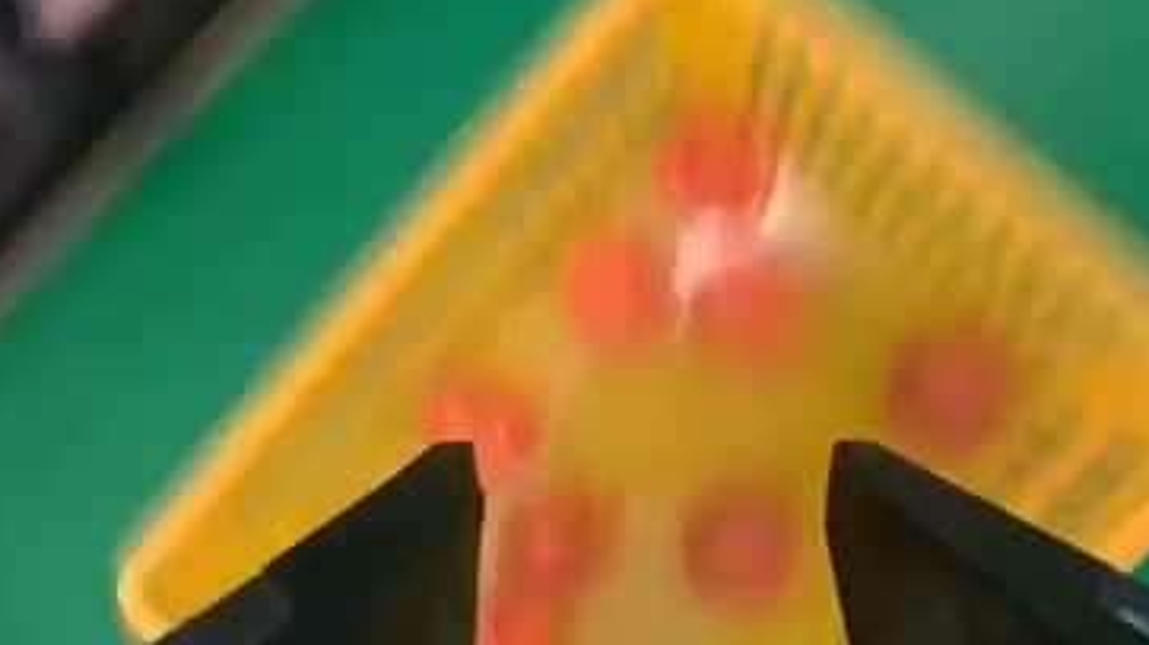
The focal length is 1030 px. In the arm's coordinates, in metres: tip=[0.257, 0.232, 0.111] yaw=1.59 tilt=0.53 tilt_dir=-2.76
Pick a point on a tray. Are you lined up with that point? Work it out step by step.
Tray: pixel (1026, 274)
Going straight down, the gripper lands at: (701, 480)
Offset right in the image ~ 0.049 m
Offset up in the image ~ 0.028 m
Image right, in the arm's axes = (cos(yaw), sin(yaw)) = (cos(1.59), sin(1.59)) = (-0.019, 1.000)
Image up, in the arm's axes = (-sin(yaw), cos(yaw)) = (-1.000, -0.019)
Move = offset right * image right + offset up * image up = 0.049 * (-0.019, 1.000) + 0.028 * (-1.000, -0.019) = (-0.029, 0.048) m
New position = tip + move = (0.257, 0.232) + (-0.029, 0.048) = (0.228, 0.280) m
Distance to move = sqrt((-0.029)**2 + 0.048**2) = 0.056 m
Lined up (within 0.02 m)? 0.056 >= 0.02, so no
